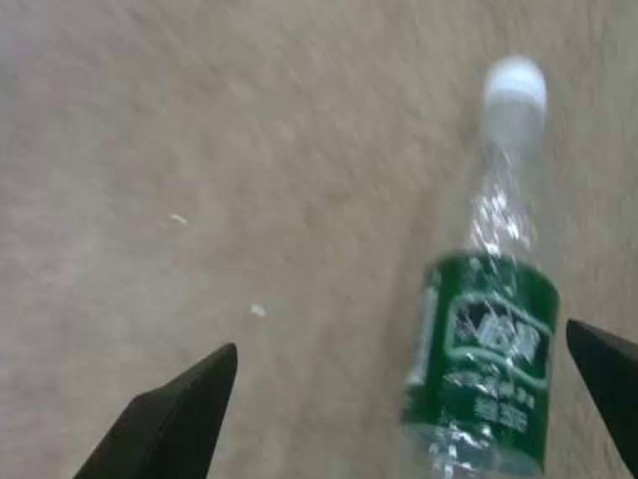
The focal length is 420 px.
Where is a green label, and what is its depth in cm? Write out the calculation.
Position in the image: (478, 379)
Edge pixels: (420, 344), (551, 366)
Apparent size = √((551 − 420)² + (366 − 344)²) = 133 px
Real size ≈ 5.1 cm
Depth = focal length × real size / apparent size = 420 × 5.1 / 133 = 16.1 cm
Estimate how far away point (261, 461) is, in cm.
20.0
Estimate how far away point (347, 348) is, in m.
0.212
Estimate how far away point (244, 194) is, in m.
0.229
